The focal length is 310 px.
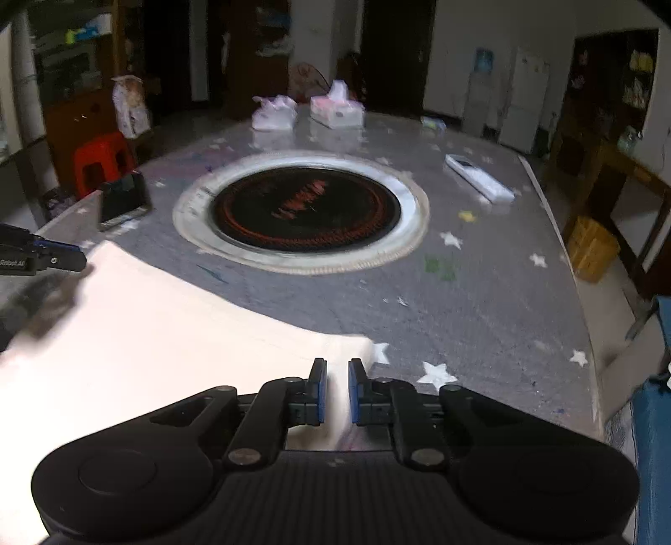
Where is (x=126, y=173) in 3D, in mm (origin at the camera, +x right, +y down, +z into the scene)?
(-1323, -736, 1541)

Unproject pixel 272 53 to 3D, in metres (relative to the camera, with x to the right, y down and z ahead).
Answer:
(-0.775, -2.921, 2.977)

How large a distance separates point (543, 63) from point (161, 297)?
4636mm

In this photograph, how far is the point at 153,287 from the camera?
226mm

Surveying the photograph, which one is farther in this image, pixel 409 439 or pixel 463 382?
pixel 463 382

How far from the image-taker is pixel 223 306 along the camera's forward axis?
219mm

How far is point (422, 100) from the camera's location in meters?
3.82

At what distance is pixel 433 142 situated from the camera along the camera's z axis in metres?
0.62

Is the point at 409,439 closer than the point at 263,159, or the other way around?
the point at 409,439

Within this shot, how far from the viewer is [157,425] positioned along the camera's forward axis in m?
0.06

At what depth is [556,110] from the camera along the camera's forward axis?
2932mm

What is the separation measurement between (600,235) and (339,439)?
202.3 centimetres

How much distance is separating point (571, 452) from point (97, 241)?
0.42 meters

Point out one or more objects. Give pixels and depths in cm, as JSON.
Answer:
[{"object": "red stool", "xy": [103, 162], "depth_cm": 133.3}, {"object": "cloth", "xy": [168, 336], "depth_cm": 19.5}]

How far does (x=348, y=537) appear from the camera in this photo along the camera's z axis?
3.7cm

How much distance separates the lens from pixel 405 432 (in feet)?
0.21

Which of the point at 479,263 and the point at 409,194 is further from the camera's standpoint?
the point at 409,194

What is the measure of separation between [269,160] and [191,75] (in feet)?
15.79
